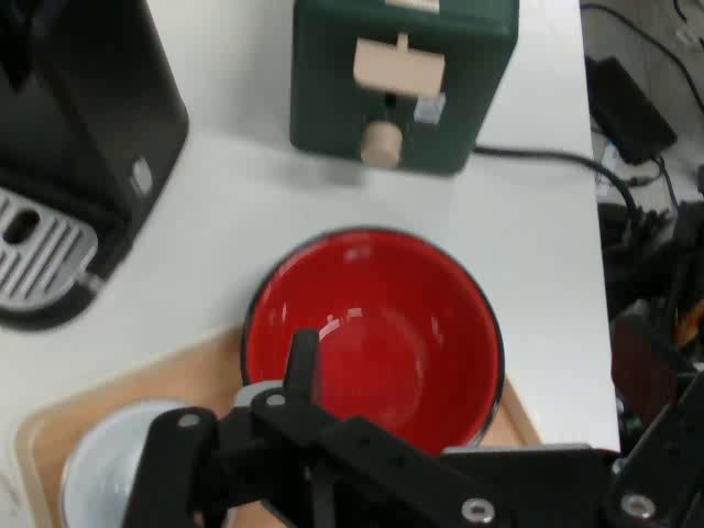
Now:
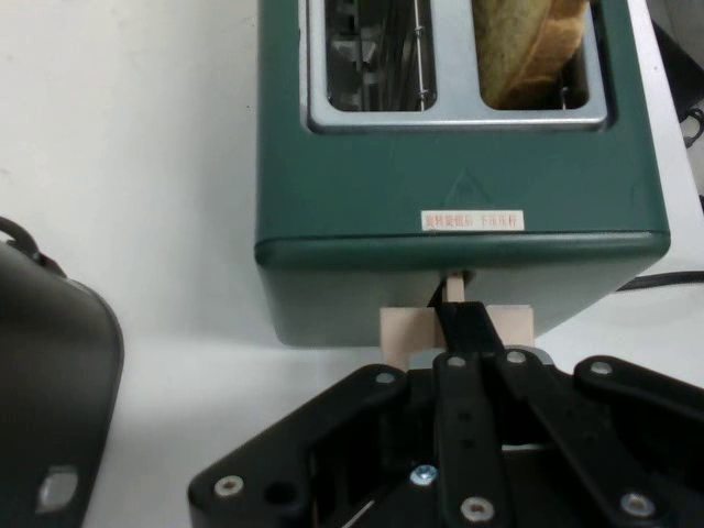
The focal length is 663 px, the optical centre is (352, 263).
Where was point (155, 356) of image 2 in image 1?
[207, 141]
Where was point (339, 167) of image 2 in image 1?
out of view
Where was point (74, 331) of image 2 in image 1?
[169, 86]
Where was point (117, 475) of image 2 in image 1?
[169, 203]
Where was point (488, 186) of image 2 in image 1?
out of view
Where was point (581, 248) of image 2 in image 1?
[468, 31]
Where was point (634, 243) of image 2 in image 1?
[496, 34]
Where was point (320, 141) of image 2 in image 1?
out of view
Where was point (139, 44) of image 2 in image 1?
out of view
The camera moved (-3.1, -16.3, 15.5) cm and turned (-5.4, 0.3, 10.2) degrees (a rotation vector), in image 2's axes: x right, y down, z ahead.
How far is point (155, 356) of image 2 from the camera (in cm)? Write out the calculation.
Match in image 1: (207, 141)
Lens distortion: small
With the camera's turn undone = (207, 141) rotated by (5.4, -0.3, -10.2) degrees = (175, 104)
Disparity in y = 104 - 356 = -252 px
Pixels from centre = 104 - 263 = -159 px
Depth = (focal length · move down - pixels from centre · move ahead) / disparity = (663 · (-16.3) - (-159) · 15.5) / (-252) = (-10806.9 - (-2464.5)) / (-252) = -8342.4 / (-252) = 33.1 cm
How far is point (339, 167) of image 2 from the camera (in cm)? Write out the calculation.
Match in image 1: out of view, so can't triangulate
Depth ≈ 19.6 cm
